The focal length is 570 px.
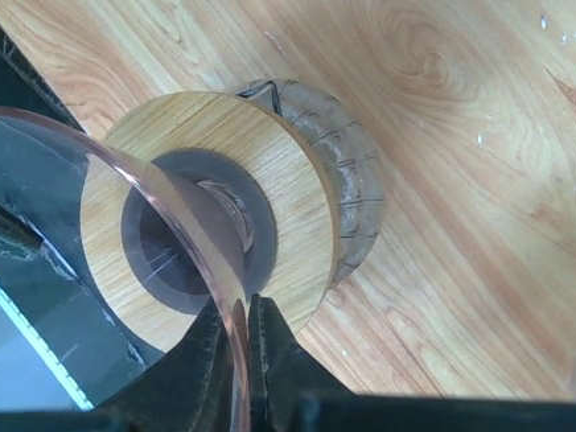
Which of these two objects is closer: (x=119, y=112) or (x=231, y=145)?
(x=231, y=145)

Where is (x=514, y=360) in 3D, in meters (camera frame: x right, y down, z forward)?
(0.110, 0.071, 0.284)

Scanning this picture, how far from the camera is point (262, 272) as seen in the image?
0.630 ft

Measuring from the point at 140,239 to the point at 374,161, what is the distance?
5.39 inches

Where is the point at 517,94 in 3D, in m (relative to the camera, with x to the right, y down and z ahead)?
(0.101, -0.054, 0.263)

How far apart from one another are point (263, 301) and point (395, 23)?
18.5 centimetres

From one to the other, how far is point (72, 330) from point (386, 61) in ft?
0.62

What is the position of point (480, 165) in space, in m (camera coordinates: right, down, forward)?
(0.088, -0.023, 0.273)

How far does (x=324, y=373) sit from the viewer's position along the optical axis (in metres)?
0.09

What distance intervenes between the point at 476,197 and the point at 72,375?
0.20m

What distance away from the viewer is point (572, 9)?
0.25 m

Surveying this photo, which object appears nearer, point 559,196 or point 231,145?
point 231,145

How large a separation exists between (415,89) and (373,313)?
0.12 m

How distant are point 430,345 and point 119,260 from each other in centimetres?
17.4

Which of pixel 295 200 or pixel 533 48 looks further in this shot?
pixel 533 48

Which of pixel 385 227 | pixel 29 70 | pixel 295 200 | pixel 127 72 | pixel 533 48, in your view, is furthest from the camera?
pixel 127 72

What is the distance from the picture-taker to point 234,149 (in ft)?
0.62

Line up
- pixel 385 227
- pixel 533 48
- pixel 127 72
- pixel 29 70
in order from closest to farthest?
pixel 29 70 < pixel 533 48 < pixel 385 227 < pixel 127 72

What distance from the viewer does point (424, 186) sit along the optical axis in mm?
282

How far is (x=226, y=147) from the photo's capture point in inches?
7.52

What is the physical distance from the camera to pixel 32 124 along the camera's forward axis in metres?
0.13

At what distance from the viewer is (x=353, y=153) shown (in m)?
0.27

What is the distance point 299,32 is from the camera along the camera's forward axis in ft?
0.94
